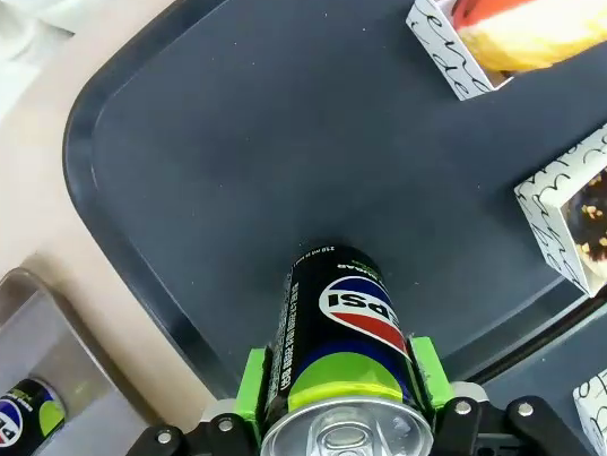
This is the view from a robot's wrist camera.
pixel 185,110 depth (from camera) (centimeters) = 21.0
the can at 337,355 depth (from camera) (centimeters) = 11.6
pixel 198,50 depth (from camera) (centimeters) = 20.2
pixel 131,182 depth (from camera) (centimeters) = 22.3
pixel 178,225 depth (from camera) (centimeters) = 22.6
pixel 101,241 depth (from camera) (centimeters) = 22.5
